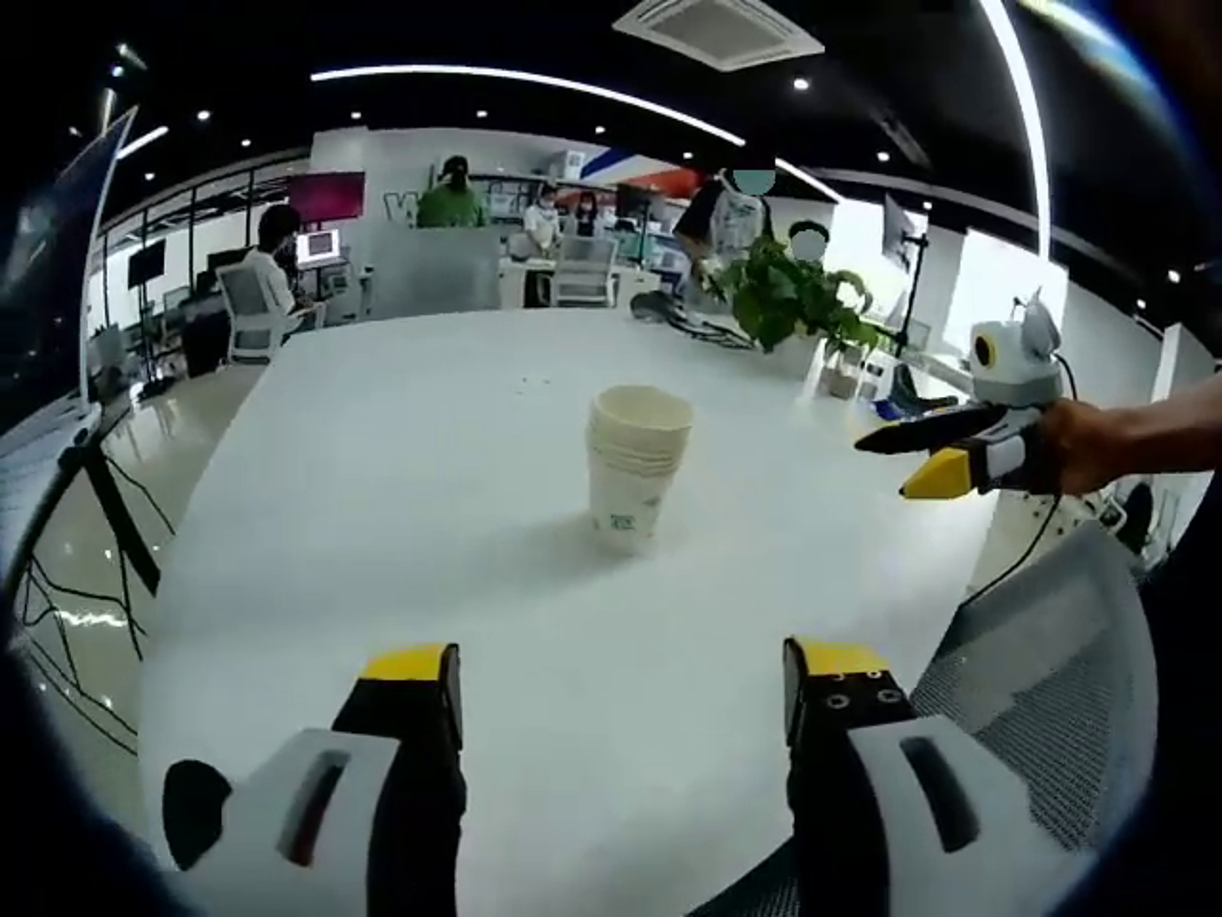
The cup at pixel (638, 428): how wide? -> Around 0.058 m across.
